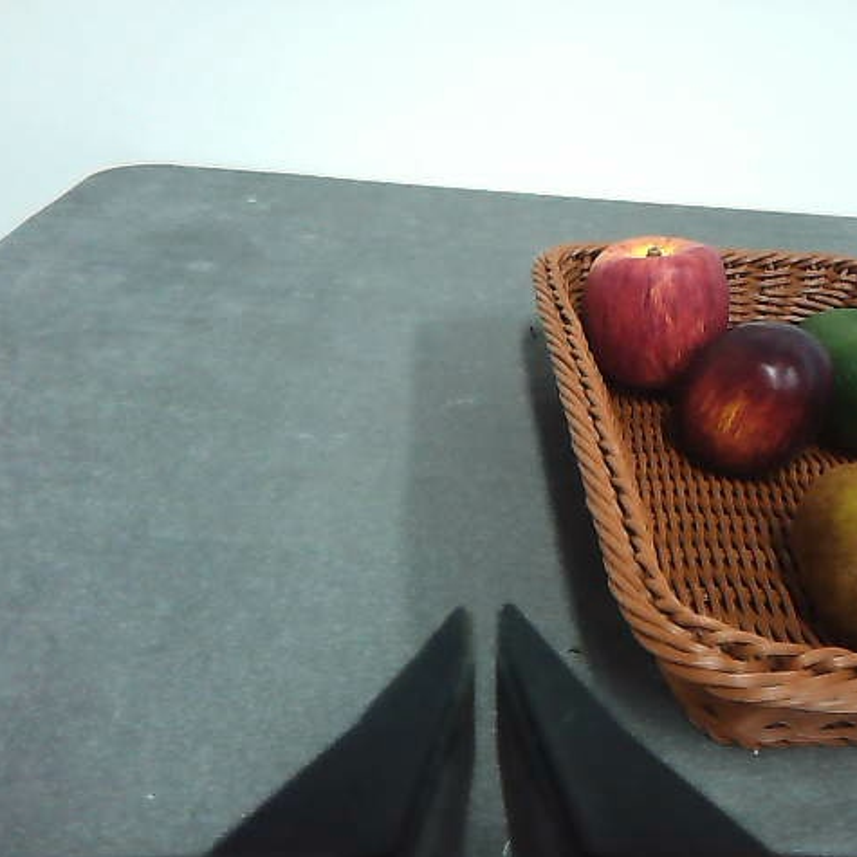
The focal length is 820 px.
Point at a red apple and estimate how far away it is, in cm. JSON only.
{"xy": [655, 289], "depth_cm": 36.7}
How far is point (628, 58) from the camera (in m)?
0.654
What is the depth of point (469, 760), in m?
0.113
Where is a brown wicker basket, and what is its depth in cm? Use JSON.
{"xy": [702, 578], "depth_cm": 29.6}
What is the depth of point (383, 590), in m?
0.291
